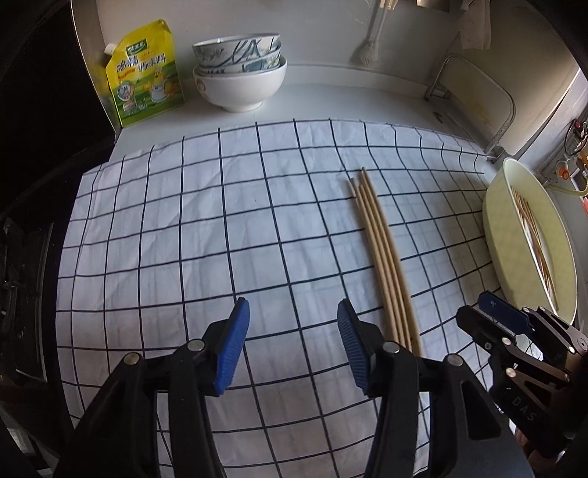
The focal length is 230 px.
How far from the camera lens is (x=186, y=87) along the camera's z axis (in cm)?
28.0

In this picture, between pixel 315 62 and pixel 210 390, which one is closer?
pixel 210 390

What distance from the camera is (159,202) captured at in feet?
0.696

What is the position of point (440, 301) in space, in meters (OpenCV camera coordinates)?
(0.154, 0.058, 0.193)

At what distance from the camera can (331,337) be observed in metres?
0.173

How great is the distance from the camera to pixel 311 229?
213 mm

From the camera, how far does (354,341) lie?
0.291 feet

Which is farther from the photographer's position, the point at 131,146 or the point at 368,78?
the point at 368,78

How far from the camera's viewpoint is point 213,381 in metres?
0.065

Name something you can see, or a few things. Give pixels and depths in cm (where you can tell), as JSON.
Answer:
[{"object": "yellow pouch", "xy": [145, 75]}, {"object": "white checked cloth", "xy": [221, 235], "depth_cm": 20.2}]

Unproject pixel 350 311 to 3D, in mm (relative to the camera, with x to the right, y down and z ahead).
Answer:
(28, 32, 105)

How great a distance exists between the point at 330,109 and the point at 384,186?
174 millimetres

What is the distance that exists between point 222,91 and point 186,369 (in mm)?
295

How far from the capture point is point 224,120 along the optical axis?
11.08 inches

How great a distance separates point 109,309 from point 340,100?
1.467 feet

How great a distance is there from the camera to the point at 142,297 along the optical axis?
0.170m

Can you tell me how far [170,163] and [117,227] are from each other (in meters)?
0.098

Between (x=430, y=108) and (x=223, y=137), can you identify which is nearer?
(x=223, y=137)
